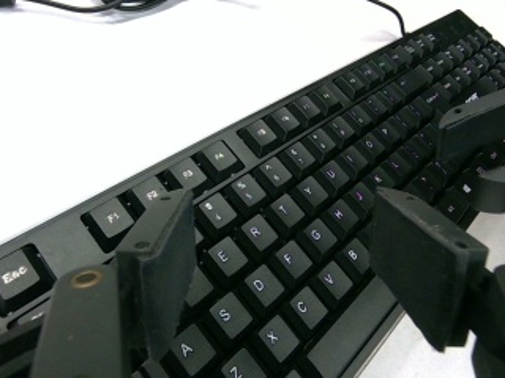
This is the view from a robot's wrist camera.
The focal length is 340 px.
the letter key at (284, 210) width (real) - 15 mm.
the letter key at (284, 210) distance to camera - 164 mm.
